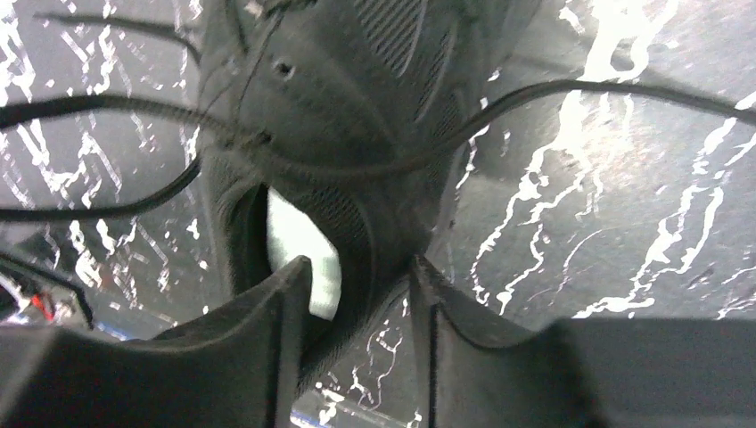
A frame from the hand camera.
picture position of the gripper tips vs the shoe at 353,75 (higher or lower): Lower.
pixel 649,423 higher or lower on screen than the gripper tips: Lower.
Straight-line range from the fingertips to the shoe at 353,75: 0.081 meters.
